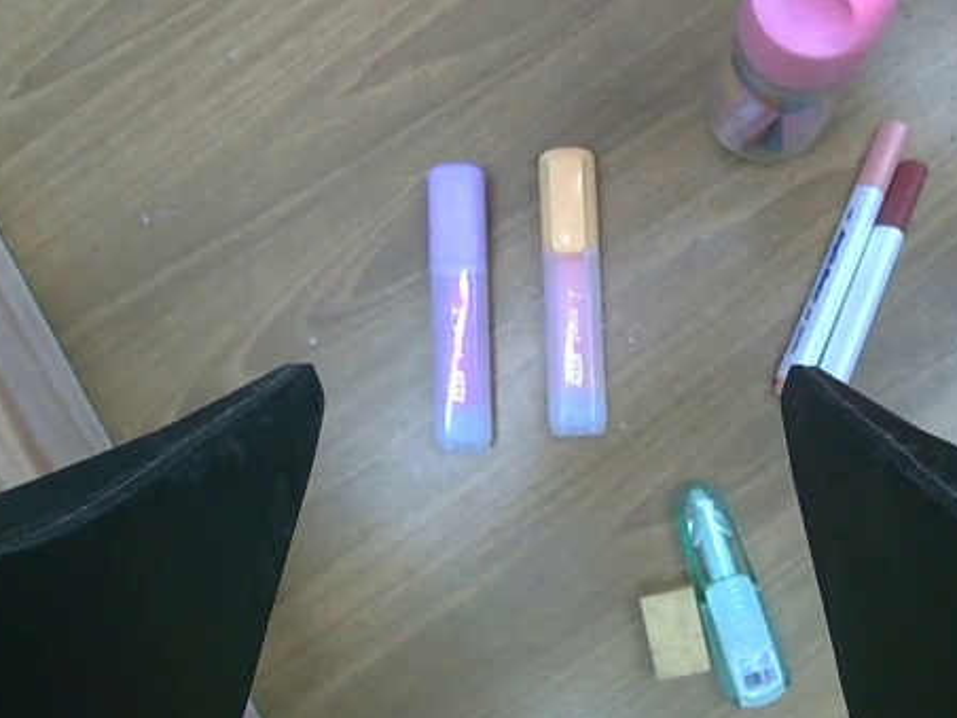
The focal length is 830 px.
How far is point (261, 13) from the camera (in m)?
0.373
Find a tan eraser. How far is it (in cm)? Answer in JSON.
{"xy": [674, 630], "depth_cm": 32.2}
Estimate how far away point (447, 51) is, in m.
0.367
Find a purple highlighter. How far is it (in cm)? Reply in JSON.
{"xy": [458, 221], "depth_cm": 33.9}
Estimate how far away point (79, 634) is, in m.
0.080
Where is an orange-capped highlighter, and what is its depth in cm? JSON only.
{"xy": [574, 359], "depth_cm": 33.4}
